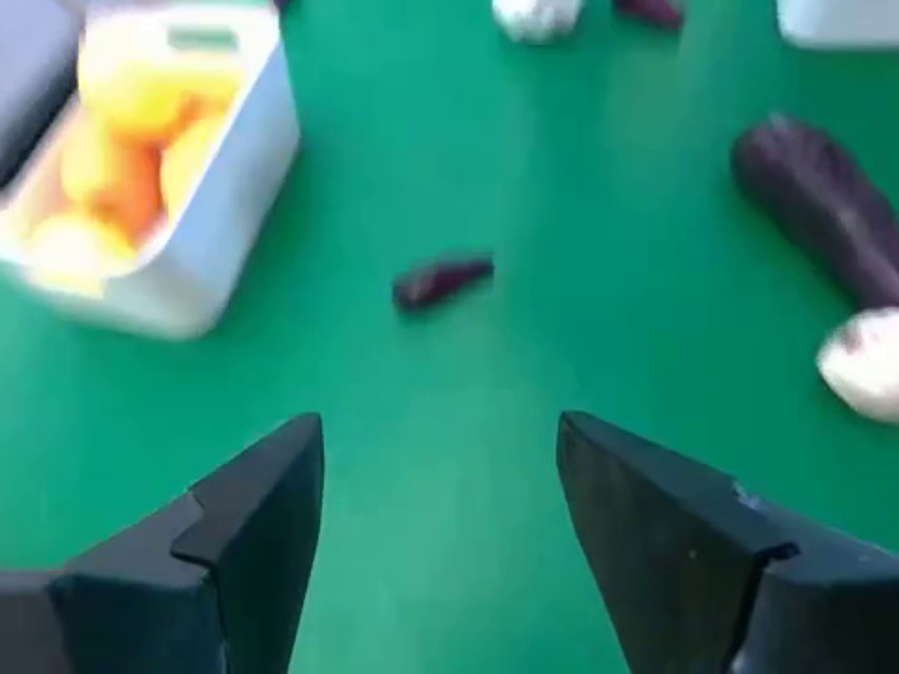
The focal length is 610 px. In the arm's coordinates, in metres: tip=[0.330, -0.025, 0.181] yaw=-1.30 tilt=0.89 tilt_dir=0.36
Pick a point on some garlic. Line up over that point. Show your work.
Garlic: at (888, 358)
Where the gripper would land: (454, 600)
Offset right in the image: about 0.185 m
Offset up in the image: about 0.082 m
Image right, in the arm's axes = (cos(yaw), sin(yaw)) = (cos(-1.30), sin(-1.30)) = (0.267, -0.964)
Image up, in the arm's axes = (-sin(yaw), cos(yaw)) = (0.964, 0.267)
Move = offset right * image right + offset up * image up = 0.185 * (0.267, -0.964) + 0.082 * (0.964, 0.267) = (0.128, -0.156) m
Goal = tip + move = (0.330, -0.025) + (0.128, -0.156) = (0.458, -0.181) m
Length of the move = sqrt(0.128^2 + (-0.156)^2) = 0.202 m
Lined up before moving (within 0.02 m)? 0.202 >= 0.02, so no
